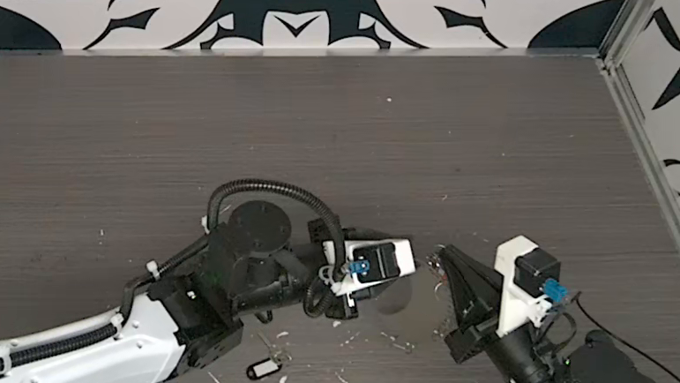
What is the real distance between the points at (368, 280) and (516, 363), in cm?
17.0
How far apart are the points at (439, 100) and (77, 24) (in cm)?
67.7
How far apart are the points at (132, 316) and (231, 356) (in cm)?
36.6
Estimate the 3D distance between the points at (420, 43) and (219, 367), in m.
0.725
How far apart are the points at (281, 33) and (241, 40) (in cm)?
7.9
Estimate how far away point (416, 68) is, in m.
1.269
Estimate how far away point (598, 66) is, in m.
1.261
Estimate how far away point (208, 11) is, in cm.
121.4
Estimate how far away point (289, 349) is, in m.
0.896
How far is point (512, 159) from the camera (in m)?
1.097
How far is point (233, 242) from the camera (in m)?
0.573
